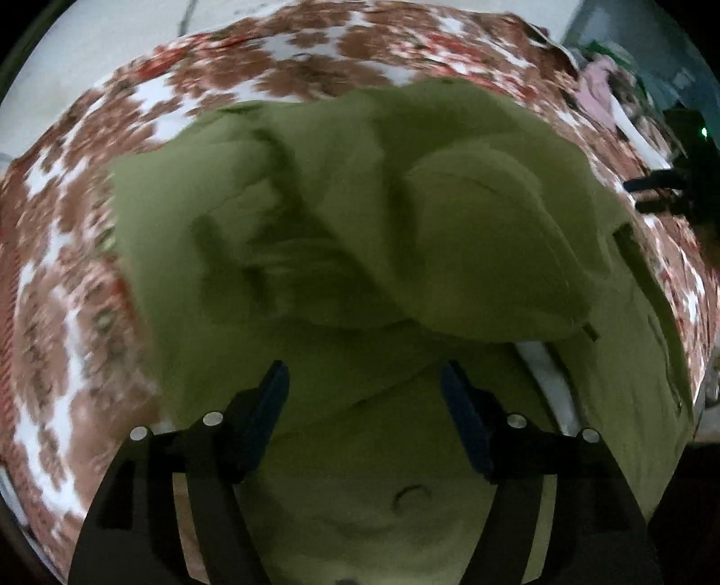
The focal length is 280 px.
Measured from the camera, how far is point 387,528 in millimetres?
157

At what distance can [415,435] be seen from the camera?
186 mm

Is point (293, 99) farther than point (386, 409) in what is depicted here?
Yes

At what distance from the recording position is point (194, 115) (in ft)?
0.931

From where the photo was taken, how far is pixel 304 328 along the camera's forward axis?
0.199 metres

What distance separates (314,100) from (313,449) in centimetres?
40.7

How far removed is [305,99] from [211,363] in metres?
0.351

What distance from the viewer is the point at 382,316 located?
198mm

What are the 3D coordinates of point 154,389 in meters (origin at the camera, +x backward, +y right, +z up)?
(-0.171, -0.172, -0.076)

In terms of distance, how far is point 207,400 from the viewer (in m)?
0.170

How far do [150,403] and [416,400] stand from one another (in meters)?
0.218

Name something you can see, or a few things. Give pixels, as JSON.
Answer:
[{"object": "green garment", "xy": [360, 225]}]

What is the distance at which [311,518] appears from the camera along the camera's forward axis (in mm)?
153

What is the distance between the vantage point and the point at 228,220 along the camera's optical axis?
0.666ft

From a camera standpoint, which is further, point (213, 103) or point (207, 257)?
point (213, 103)

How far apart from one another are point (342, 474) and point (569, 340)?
0.242 metres

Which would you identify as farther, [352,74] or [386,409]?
[352,74]

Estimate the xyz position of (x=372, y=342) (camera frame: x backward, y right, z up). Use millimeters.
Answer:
(-201, 7, -33)
